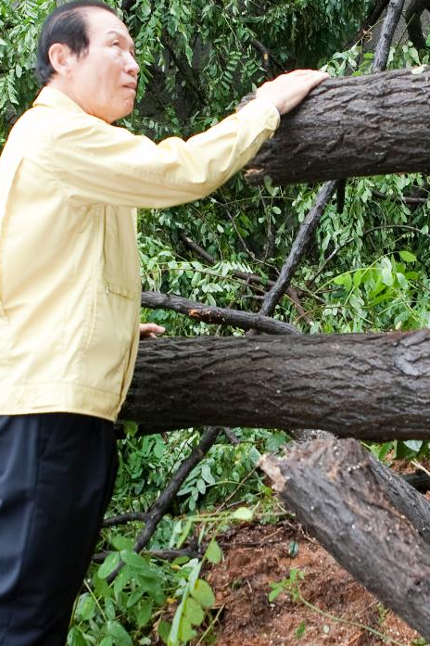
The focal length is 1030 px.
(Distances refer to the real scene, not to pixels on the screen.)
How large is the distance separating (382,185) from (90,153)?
2533 millimetres

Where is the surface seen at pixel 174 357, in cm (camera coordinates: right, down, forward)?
(-11, 9, 283)

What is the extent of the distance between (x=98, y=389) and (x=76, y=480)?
23 centimetres

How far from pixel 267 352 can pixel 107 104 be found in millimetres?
763

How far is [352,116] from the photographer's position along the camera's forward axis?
2.53 m

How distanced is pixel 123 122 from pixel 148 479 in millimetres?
2064

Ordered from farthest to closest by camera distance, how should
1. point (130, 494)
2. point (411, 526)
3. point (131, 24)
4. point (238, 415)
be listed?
point (131, 24) → point (130, 494) → point (238, 415) → point (411, 526)

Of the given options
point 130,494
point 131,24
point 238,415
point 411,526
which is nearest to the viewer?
point 411,526

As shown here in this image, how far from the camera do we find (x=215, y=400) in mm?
2756

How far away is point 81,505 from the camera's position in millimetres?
2513

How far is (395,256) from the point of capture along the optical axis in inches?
217

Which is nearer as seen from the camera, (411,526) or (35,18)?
(411,526)

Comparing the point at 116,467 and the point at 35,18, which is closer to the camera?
the point at 116,467

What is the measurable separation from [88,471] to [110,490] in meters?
0.18

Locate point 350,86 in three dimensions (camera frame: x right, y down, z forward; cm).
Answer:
(33, -58, 257)

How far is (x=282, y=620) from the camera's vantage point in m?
3.28

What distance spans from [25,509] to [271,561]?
1338 mm

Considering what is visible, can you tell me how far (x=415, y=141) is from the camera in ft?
8.18

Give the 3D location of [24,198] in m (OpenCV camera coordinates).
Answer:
(-0.46, -0.30, 2.51)

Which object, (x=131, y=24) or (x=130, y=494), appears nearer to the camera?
(x=130, y=494)

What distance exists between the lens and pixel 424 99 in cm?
247

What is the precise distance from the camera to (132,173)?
7.80ft

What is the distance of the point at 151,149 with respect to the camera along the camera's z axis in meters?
2.39
